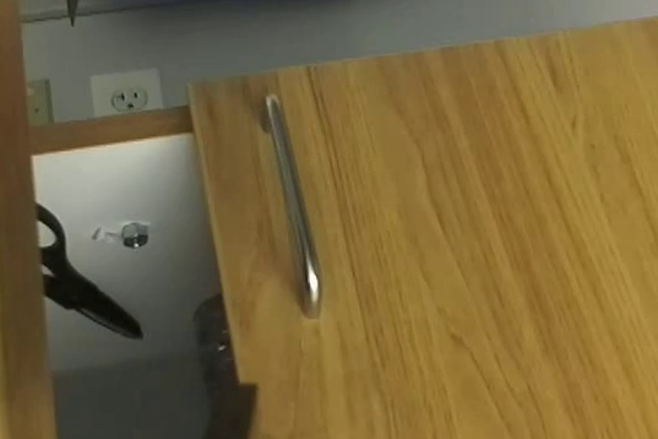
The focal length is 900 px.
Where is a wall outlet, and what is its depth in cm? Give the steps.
Location: (124, 91)
Endpoints: (91, 97), (161, 88)
Apparent size = √((161 − 91)² + (97 − 88)²) = 71 px
True size ≈ 6.7 cm
Distance from the camera = focal length × true size ÷ apparent size = 900 × 6.7 ÷ 71 = 84.9 cm
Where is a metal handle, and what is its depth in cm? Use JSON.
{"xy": [309, 278], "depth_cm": 37.8}
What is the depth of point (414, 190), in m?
0.425
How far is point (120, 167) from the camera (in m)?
0.478
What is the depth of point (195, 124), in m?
0.442
